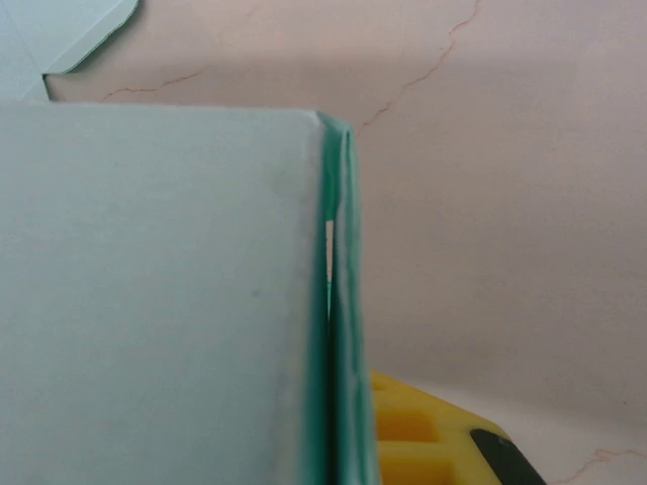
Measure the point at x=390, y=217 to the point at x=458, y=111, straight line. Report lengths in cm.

6.0 centimeters

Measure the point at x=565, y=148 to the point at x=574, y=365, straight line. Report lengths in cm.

8.8 centimeters

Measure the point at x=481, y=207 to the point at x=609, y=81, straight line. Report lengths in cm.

7.6 centimeters

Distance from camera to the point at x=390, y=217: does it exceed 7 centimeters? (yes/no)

Yes.

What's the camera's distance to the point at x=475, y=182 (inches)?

The point at x=475, y=182 sits about 6.8 inches away.

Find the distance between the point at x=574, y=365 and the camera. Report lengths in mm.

I'd estimate 145 millimeters.

